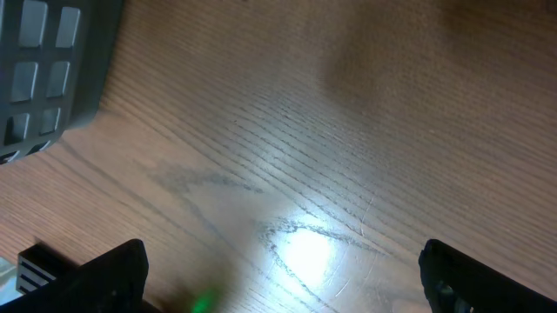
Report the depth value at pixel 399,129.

Approximately 193mm.

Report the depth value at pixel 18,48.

Approximately 155mm.

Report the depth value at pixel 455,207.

Approximately 197mm.

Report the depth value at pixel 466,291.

Approximately 68mm.

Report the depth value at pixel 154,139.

Approximately 249mm.

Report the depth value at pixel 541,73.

Approximately 163mm.

